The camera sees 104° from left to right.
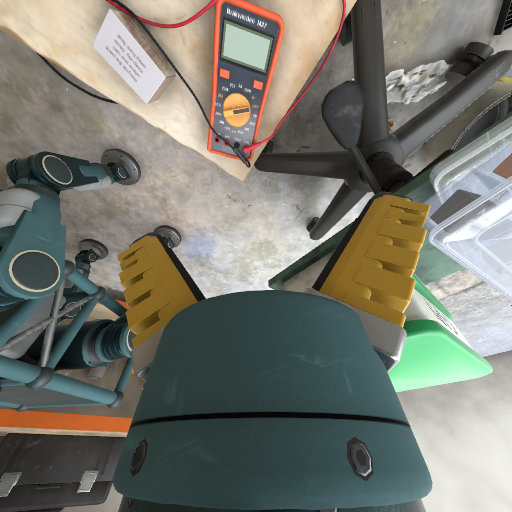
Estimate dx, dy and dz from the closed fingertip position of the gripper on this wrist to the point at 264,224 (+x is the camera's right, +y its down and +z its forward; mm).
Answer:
(27, -100, 586)

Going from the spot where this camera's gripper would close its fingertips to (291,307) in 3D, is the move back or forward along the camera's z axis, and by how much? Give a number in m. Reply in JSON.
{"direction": "back", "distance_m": 0.074}

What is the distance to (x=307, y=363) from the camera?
36mm

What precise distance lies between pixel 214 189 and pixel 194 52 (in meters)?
0.356

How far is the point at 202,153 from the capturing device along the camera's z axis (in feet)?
1.160

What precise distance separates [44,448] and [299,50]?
4.419 ft

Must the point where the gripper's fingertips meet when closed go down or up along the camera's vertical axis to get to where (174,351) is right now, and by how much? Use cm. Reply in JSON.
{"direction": "down", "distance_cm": 3.4}

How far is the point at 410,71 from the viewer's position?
0.420 meters

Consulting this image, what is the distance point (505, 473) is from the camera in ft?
4.419

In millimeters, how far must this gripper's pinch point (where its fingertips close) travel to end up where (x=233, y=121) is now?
250

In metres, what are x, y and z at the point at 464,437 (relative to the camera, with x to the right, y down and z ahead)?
(1.640, 1.427, 1.550)

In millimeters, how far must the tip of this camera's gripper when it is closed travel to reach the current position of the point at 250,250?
676

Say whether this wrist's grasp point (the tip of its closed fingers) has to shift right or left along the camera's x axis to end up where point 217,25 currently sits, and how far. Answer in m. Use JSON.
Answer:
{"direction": "left", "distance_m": 0.047}

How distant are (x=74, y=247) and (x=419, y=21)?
3.886 ft

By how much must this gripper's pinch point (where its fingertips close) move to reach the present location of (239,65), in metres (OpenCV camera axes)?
(-0.024, -0.227, 0.130)

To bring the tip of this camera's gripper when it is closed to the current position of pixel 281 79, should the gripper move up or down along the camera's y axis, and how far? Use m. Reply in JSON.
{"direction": "up", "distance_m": 0.242}

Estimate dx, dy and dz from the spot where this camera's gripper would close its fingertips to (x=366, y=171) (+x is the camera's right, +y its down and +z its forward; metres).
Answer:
(0.153, -0.107, 0.161)

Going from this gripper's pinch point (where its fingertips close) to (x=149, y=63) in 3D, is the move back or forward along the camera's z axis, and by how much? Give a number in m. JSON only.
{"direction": "forward", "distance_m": 0.123}

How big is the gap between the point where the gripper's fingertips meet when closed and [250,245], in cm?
65.7

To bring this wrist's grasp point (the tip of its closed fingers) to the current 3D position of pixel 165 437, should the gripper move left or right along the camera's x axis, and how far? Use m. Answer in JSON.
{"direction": "left", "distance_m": 0.018}
